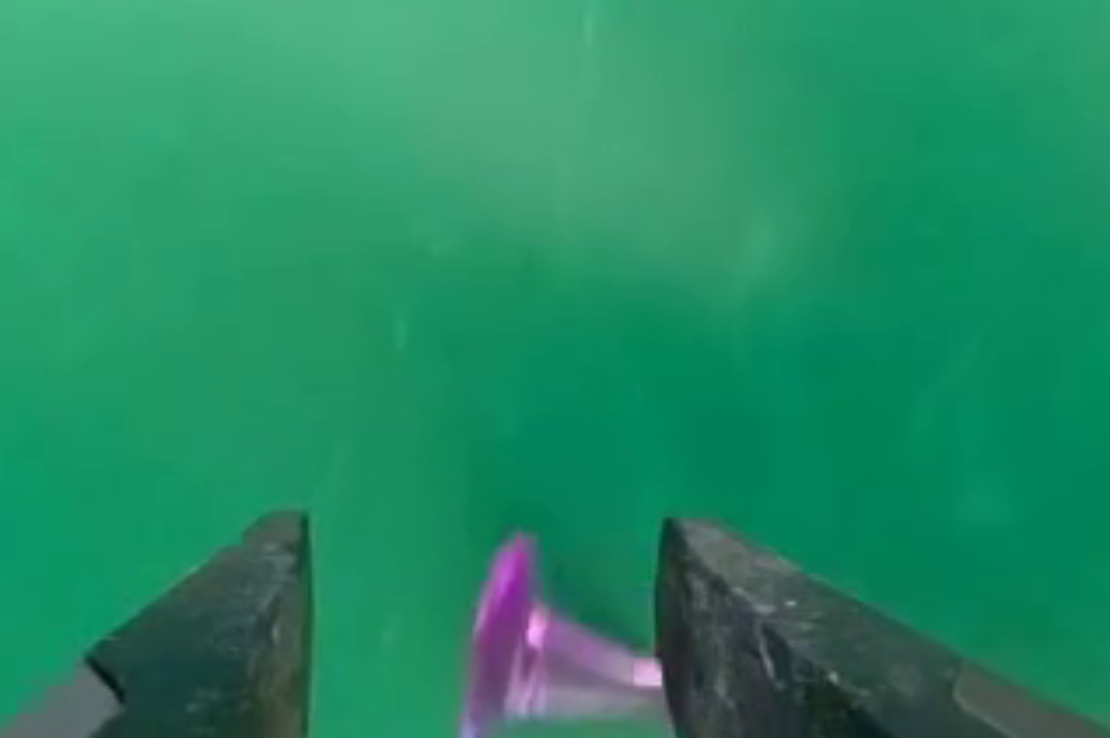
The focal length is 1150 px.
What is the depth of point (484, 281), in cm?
12.0
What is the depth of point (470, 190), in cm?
11.9
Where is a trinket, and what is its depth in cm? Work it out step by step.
Pixel: (537, 659)
Edges: (514, 533), (562, 720)
Apparent size = √((562 - 514)² + (720 - 533)²) = 193 px
True size ≈ 2.2 cm
Distance from the camera = focal length × true size / apparent size = 1150 × 2.2 / 193 = 13.1 cm
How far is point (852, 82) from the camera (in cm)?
10.3
